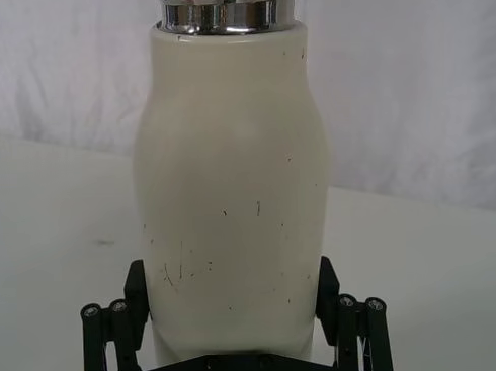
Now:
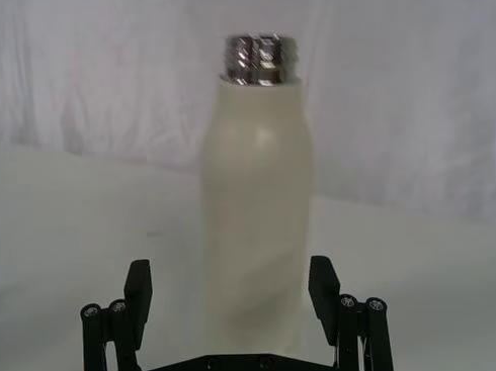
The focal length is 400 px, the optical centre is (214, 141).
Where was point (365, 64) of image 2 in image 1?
[369, 20]
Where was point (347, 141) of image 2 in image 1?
[347, 116]
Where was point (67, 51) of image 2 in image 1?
[14, 18]
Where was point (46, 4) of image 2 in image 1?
out of view
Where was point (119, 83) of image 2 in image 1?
[77, 54]
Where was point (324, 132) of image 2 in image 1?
[319, 107]
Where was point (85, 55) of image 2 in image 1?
[35, 22]
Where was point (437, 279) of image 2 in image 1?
[467, 299]
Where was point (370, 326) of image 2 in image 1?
on the gripper
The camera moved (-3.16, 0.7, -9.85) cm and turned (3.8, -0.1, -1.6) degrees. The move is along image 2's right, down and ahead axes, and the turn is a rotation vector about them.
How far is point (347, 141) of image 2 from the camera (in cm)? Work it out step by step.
Match in image 1: (347, 116)
Lens distortion: small
With the camera's turn undone = (347, 116) rotated by (-3.8, 0.1, 1.6) degrees = (348, 146)
Disparity in y = 146 - 141 = 5 px, too small to triangulate
Estimated depth ≈ 55.9 cm
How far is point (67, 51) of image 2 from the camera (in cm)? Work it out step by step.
Match in image 1: (14, 18)
Lens distortion: small
With the camera's turn undone = (14, 18) rotated by (-3.8, 0.1, 1.6) degrees = (22, 41)
Disparity in x = 22 - 67 = -45 px
Pixels from centre = 22 - 214 = -192 px
Depth = (focal length * move right - pixels from centre * move ahead) / disparity = (400 * (-3.16) - (-192) * (-9.85)) / (-45) = (-1264 - 1891.2) / (-45) = -3155.2 / (-45) = 70.1 cm
